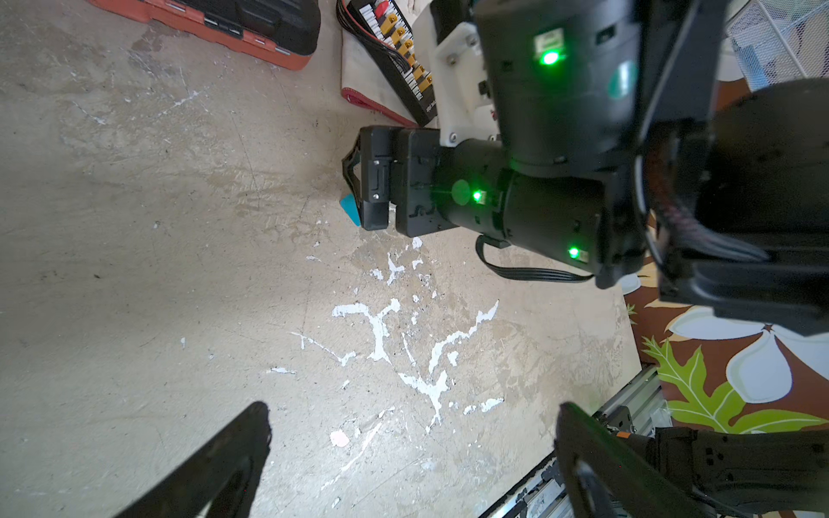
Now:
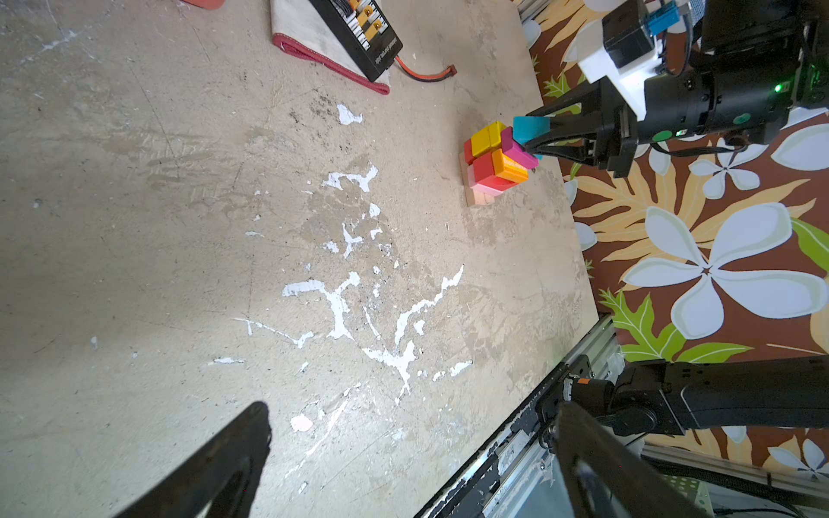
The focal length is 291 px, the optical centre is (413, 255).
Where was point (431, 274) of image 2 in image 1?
[467, 306]
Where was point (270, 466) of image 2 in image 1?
[309, 476]
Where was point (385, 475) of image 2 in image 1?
[412, 503]
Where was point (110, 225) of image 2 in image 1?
[205, 244]
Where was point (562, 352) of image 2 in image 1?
[600, 401]
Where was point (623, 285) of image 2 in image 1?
[670, 335]
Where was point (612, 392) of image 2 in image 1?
[654, 452]
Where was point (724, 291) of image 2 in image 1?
[791, 352]
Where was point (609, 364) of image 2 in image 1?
[652, 421]
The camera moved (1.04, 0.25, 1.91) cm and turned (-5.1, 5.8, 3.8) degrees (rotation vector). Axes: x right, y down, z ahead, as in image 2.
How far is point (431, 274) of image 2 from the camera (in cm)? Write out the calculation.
In image 1: (467, 306)
Lens distortion: small
Without the rotation = (467, 306) rotated by (5.1, -5.8, -3.8) degrees = (439, 277)
Shift in x = 439 - 431 = 8 px, too small to triangulate
Depth by eye ≈ 34.6 cm
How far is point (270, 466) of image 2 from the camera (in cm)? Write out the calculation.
In image 1: (309, 476)
Lens distortion: small, but non-square pixels can throw off triangulation
Depth by eye ≈ 21.1 cm
